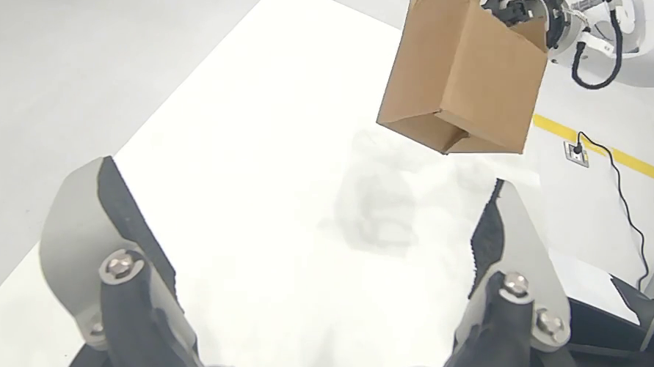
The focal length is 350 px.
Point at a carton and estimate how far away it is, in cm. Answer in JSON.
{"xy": [467, 67], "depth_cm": 22.2}
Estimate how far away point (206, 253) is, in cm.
38.1
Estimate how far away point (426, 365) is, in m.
0.371
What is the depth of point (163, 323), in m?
0.074
